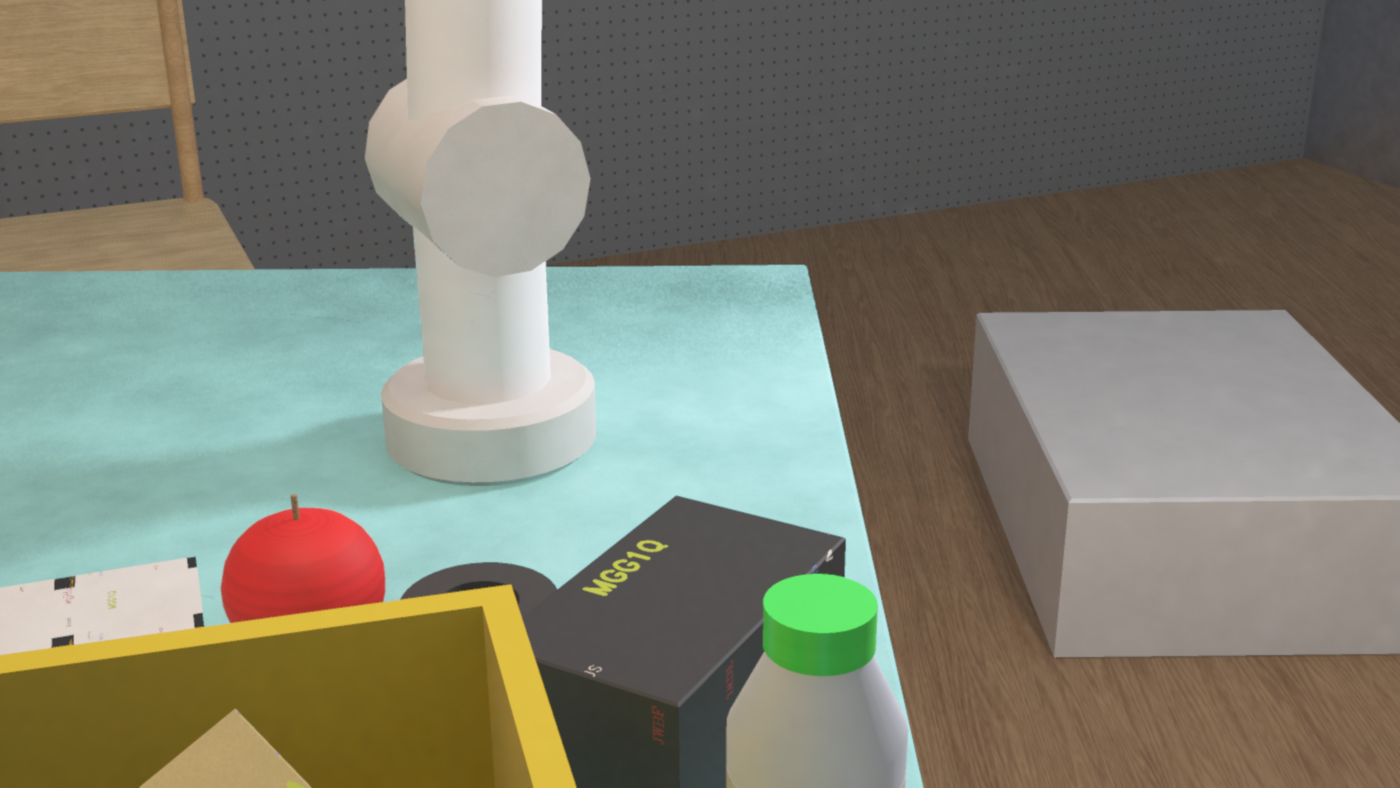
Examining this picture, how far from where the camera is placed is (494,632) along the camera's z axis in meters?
0.414

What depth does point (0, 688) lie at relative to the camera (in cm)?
40.0

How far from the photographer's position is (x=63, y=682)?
1.324 ft

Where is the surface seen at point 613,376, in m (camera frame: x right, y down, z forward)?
(-0.048, -0.010, 0.887)

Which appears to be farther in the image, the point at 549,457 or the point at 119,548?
the point at 549,457

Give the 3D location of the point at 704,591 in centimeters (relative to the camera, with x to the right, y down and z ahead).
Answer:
(0.1, 6.5, 52.5)

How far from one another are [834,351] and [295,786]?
2.712 meters

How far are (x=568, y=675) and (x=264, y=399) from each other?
43.2cm

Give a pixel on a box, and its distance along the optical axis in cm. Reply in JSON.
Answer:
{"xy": [665, 641], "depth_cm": 49.7}

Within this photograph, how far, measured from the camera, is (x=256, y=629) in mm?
417

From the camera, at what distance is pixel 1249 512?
1.962m

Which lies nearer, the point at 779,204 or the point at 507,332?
the point at 507,332

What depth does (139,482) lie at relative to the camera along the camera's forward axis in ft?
2.518

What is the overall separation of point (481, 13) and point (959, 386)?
88.77 inches

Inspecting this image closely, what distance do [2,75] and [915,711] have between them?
4.938 feet

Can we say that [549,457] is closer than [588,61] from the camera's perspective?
Yes

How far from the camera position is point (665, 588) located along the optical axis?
0.527 m

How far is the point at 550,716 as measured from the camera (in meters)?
0.380
